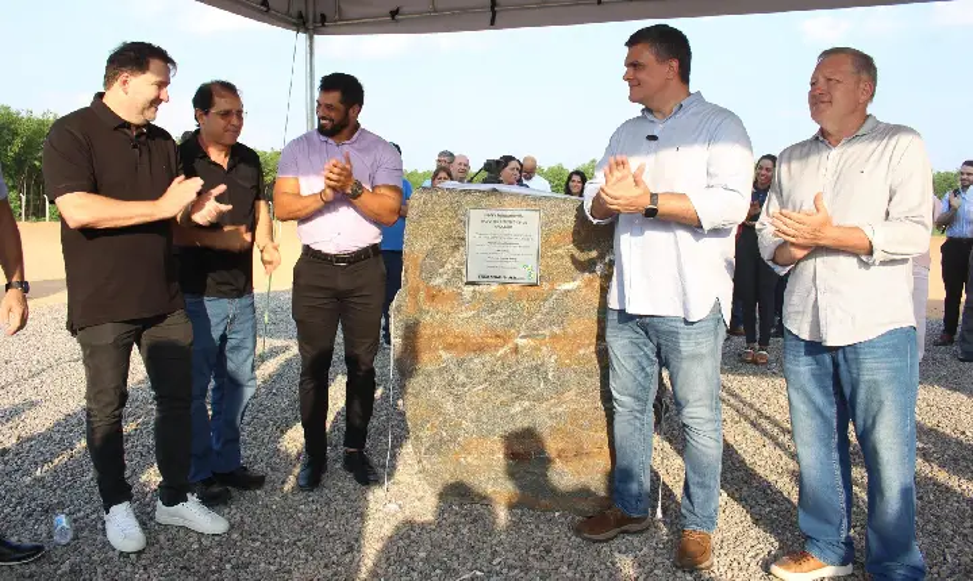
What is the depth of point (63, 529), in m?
3.438
